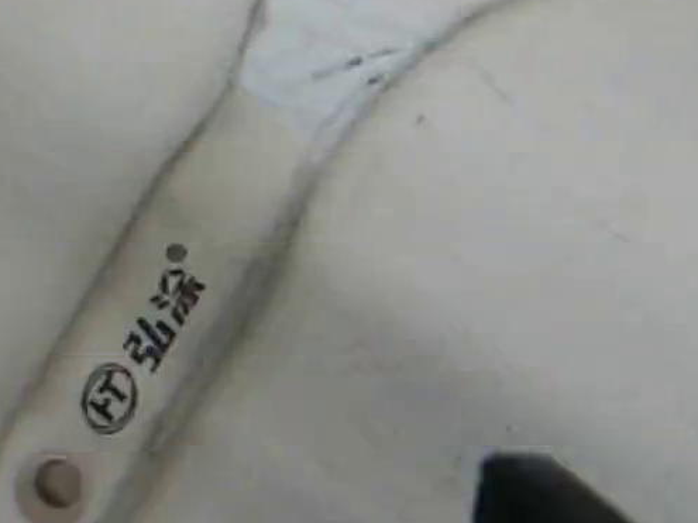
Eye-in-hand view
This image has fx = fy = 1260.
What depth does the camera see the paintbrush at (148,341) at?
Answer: approx. 8.7 in
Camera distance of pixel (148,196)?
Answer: approx. 8.8 in
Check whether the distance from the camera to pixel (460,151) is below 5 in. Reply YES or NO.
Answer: NO
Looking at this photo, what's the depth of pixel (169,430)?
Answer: approx. 8.9 in
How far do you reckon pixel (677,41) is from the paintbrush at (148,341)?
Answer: approx. 4.1 in
